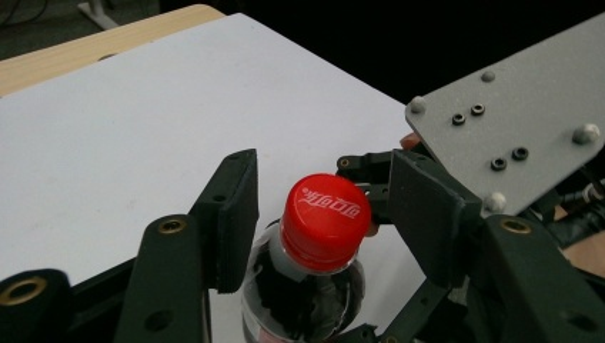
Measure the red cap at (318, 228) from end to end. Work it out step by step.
Actual span ≈ 3.9 cm
Edges: (300, 264), (346, 179)
Span in pixels = √((346 - 300)² + (264 - 179)²) = 97 px
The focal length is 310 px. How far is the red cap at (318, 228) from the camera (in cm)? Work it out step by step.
Depth = focal length × actual span / span in pixels = 310 × 3.9 / 97 = 12.5 cm
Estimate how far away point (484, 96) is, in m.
0.123
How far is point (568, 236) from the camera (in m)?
0.135
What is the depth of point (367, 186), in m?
0.176
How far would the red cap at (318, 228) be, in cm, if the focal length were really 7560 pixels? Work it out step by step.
Depth = focal length × actual span / span in pixels = 7560 × 3.9 / 97 = 304.0 cm
